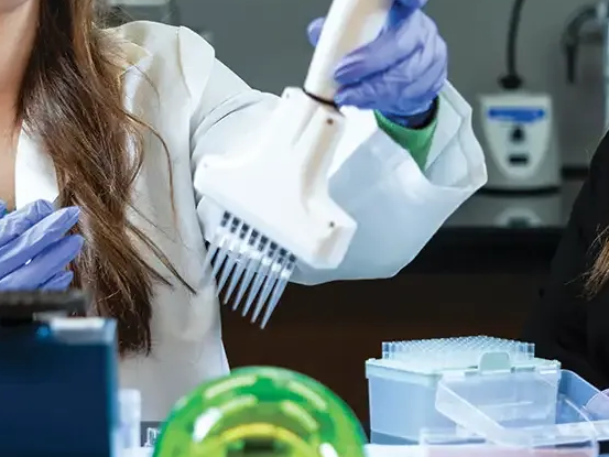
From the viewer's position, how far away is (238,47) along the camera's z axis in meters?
3.85

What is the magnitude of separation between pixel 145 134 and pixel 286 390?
92 centimetres

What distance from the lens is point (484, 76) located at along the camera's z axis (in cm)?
383

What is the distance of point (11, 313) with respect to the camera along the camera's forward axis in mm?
1324

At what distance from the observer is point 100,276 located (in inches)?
81.6

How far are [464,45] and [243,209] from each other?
2198 millimetres

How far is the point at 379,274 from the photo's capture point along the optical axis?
7.29 ft

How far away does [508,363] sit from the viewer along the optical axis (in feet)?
5.51

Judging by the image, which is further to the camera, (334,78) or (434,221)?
(434,221)

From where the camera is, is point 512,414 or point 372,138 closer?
point 512,414

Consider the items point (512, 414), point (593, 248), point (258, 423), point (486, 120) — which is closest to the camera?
point (258, 423)

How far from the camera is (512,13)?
3.82 m

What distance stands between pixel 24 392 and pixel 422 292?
195cm

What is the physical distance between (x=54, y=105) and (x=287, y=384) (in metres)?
0.92

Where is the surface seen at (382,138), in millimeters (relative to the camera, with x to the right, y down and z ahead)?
(85, -98, 1963)

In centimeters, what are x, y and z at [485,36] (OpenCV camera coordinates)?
(39, -41, 384)

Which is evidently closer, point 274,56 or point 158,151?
point 158,151

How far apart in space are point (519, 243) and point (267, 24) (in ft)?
3.16

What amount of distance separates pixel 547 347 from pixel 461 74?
1624 mm

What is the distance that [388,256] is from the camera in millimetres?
2136

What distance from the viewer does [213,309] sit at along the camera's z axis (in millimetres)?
2208

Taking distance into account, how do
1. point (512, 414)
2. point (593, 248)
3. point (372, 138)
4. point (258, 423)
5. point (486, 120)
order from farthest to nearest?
point (486, 120) → point (593, 248) → point (372, 138) → point (512, 414) → point (258, 423)

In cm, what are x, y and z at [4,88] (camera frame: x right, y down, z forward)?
(-36, -17, 222)
